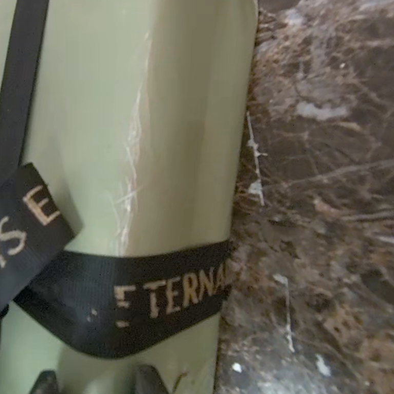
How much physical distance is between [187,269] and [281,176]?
0.051 metres

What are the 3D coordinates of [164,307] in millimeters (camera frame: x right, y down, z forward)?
(-10, 30, 103)

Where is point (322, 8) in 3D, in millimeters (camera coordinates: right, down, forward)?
(41, -62, 137)

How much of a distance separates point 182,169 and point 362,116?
0.204 feet

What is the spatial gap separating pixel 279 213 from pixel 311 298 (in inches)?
1.10

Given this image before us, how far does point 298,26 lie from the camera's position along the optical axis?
0.463 feet

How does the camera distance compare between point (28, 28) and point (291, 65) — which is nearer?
point (28, 28)

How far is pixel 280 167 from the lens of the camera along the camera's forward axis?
0.461 feet

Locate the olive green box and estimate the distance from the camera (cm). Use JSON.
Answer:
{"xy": [113, 95], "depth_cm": 9.4}

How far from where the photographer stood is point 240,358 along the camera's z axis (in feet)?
0.468

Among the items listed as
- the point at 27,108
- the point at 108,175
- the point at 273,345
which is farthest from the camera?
the point at 273,345

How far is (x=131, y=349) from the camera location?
0.306 ft

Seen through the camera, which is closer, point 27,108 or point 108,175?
point 108,175

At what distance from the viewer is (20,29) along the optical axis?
0.397 ft

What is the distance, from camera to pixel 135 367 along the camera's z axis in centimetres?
9.5

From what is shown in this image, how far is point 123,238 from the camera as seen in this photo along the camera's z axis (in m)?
0.090

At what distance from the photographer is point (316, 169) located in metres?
0.135

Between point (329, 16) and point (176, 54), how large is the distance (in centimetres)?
6.6
